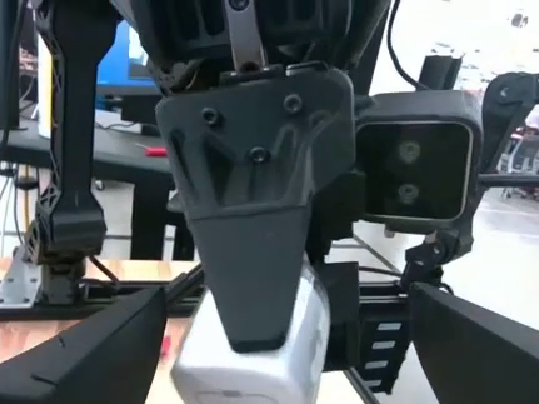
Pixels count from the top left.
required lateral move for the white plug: left
